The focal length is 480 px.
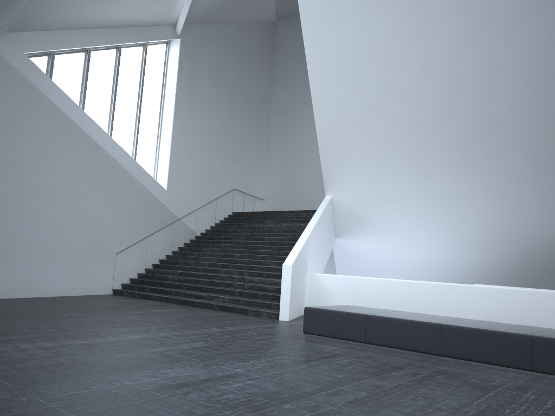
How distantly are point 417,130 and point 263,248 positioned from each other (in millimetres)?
6564

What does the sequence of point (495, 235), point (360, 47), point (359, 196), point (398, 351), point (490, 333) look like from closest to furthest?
point (490, 333) < point (398, 351) < point (360, 47) < point (495, 235) < point (359, 196)

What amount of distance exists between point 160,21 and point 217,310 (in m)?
10.5

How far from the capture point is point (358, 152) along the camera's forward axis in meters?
14.2

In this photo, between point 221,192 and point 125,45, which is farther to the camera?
point 221,192

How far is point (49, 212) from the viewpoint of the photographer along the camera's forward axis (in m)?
12.8

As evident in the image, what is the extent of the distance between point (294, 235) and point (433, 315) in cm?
908

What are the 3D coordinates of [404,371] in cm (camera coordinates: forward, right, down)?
(608, 160, 207)

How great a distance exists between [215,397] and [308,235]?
8686mm

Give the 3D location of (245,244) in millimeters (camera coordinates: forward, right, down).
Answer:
(17242, -1137, 1293)

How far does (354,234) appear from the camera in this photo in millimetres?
17468

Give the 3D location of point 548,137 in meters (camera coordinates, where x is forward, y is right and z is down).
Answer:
(10.18, 5.73, -1.49)

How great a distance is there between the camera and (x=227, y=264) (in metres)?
15.1

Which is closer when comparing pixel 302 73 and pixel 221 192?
pixel 221 192

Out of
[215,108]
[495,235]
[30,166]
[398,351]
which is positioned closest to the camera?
[398,351]

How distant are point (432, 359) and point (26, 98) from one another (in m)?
11.2

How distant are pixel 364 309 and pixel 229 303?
505cm

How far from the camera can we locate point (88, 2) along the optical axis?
12.6m

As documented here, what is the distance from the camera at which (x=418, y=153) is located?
41.9 feet

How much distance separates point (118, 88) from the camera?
633 inches

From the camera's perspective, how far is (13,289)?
38.9 feet

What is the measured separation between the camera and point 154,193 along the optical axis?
1696 centimetres
